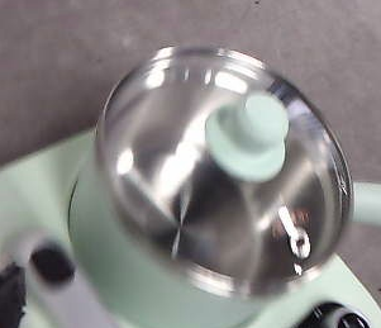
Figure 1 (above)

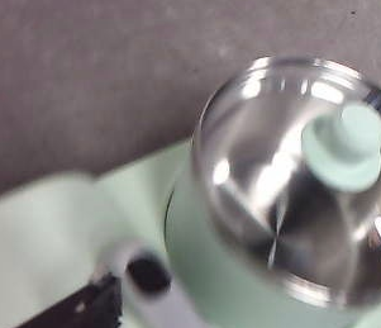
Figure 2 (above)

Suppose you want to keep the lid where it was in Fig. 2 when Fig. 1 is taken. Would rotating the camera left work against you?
no
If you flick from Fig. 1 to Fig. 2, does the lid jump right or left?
right
